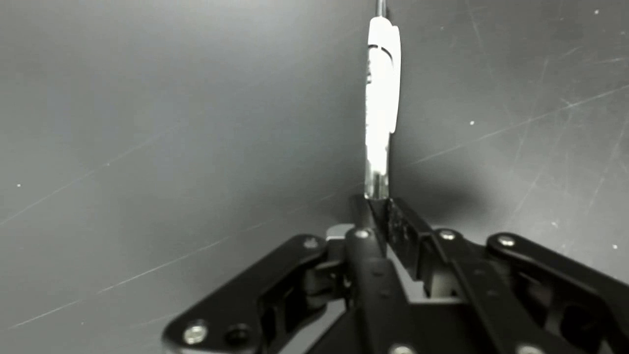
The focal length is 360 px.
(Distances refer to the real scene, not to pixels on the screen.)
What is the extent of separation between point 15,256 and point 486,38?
0.865 ft

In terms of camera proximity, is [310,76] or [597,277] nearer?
[597,277]

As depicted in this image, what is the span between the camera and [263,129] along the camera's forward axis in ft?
0.57

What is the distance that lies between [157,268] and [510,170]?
0.18 m

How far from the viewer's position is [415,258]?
0.13 meters

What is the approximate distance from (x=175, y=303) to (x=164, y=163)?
0.247 ft

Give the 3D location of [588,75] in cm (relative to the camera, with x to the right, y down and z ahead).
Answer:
(11.7, -4.5, 15.6)

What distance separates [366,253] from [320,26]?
0.10 meters

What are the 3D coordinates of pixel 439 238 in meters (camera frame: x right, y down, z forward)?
(0.043, 0.021, 0.125)

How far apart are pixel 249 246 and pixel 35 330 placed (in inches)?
5.41

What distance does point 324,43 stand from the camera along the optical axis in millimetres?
163

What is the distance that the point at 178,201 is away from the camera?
18.3 cm

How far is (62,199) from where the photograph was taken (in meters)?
0.19

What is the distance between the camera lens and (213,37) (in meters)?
0.17

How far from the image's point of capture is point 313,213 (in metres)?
0.18

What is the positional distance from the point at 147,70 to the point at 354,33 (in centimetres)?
10.0

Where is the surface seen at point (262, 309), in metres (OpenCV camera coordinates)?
(-0.014, 0.034, 0.094)

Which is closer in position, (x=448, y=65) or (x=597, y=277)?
(x=597, y=277)

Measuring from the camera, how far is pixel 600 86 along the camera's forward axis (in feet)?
0.51

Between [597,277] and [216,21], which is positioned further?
[216,21]

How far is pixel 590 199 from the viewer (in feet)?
0.54
